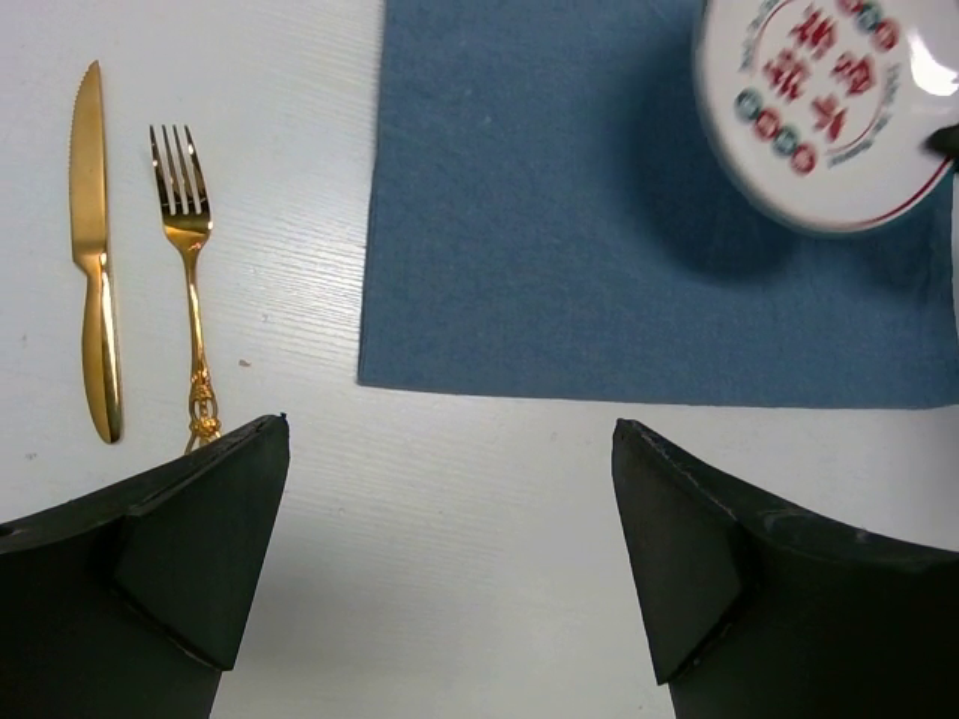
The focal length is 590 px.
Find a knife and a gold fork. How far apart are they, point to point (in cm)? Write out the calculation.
Knife: pixel (87, 143), depth ≈ 33.1 cm
Gold fork: pixel (188, 225), depth ≈ 34.2 cm
Offset in the image plane ≈ 6.9 cm
Depth offset = 34.2 − 33.1 = 1.1 cm
Distance = √(offset in the image plane² + depth offset²) = √(6.9² + 1.1²) = 7.0 cm
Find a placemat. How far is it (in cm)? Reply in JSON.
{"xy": [567, 247], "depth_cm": 39.9}
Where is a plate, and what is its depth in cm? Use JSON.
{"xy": [824, 96], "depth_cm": 35.3}
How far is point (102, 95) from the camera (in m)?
0.337
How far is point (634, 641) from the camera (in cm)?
39.5
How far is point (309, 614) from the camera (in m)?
0.346
